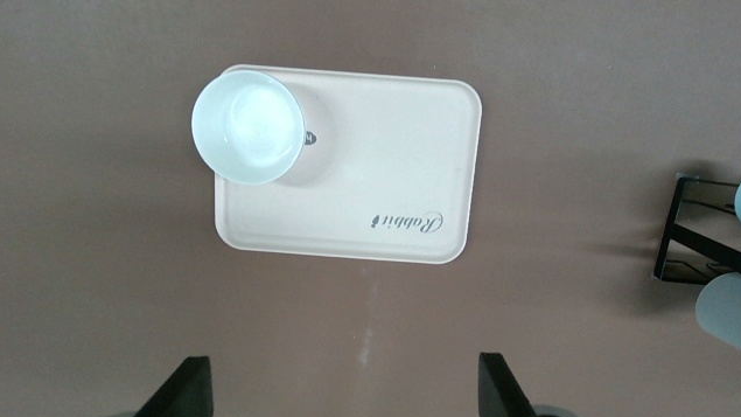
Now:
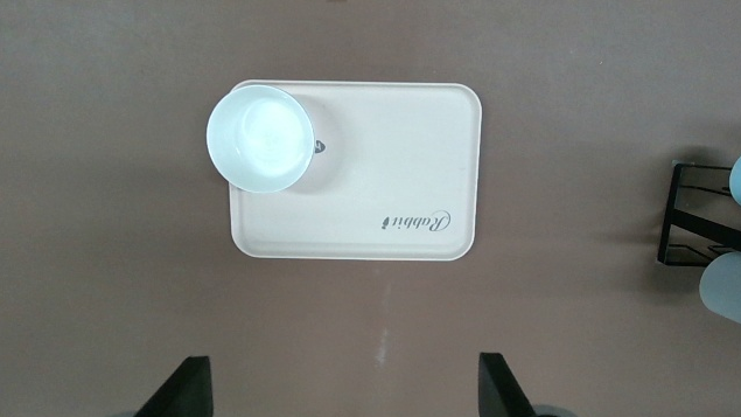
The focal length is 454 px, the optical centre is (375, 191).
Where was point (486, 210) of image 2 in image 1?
[480, 214]
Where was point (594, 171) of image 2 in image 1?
[594, 179]
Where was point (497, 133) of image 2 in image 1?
[496, 135]
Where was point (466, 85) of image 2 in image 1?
[466, 83]
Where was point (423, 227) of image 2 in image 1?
[413, 227]
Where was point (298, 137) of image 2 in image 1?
[288, 127]
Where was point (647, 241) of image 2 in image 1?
[644, 254]
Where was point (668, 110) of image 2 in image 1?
[675, 120]
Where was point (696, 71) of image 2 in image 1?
[707, 82]
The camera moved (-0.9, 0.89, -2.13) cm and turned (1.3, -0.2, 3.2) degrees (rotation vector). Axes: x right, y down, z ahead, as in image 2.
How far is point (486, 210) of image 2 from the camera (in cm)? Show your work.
Same point in image 1: (480, 214)
Lens distortion: small
With the camera's turn undone = (480, 214) rotated by (-1.3, 0.2, -3.2) degrees = (483, 218)
Parallax in y = 218 - 210 = 8 px, too small to triangulate
Depth ≈ 57.3 cm
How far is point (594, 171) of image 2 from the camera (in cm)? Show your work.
Same point in image 1: (594, 179)
Lens distortion: small
With the camera's turn undone = (594, 179) rotated by (-1.3, 0.2, -3.2) degrees = (595, 177)
Parallax in y = 177 - 171 = 6 px, too small to triangulate
Depth ≈ 56.2 cm
